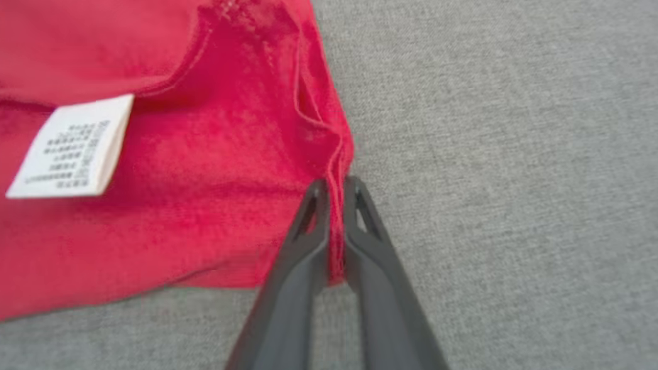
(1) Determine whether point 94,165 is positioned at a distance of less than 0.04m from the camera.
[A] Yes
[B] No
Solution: [B] No
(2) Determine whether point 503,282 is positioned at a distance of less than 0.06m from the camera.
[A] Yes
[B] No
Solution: [B] No
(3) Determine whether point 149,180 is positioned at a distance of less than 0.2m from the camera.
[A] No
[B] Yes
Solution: [B] Yes
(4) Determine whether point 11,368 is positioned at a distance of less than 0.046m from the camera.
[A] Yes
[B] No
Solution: [B] No
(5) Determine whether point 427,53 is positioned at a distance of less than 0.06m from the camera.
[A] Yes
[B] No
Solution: [B] No
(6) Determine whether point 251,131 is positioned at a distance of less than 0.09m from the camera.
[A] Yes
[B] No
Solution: [B] No
